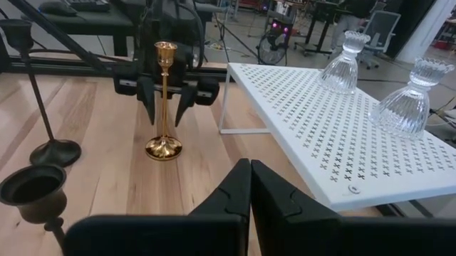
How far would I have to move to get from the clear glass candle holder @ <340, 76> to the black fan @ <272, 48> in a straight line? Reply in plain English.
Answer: About 339.6 cm.
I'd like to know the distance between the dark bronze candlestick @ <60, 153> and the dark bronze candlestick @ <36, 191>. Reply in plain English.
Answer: approx 25.2 cm
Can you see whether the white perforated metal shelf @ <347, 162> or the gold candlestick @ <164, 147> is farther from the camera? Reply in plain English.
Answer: The gold candlestick, by depth.
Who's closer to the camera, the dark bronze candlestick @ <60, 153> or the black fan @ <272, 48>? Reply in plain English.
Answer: Going with the dark bronze candlestick.
